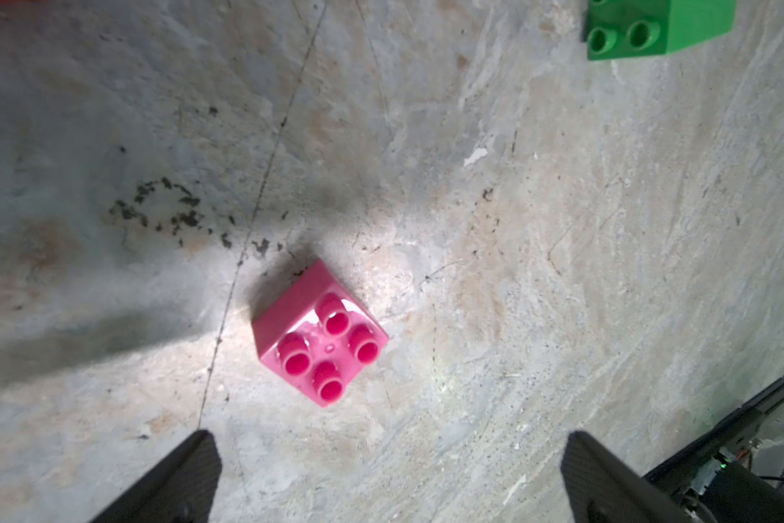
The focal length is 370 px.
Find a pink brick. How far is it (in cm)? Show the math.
Position in the image: (318, 335)
Opposite edges: (279, 298), (355, 376)
Size in pixels = sqrt((355 - 279)^2 + (376 - 298)^2) = 109 px
True size: about 3.6 cm
Depth = focal length * true size / size in pixels = 370 * 3.6 / 109 = 12.2 cm
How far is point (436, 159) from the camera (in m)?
0.14
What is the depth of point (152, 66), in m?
0.09
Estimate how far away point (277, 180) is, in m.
0.12
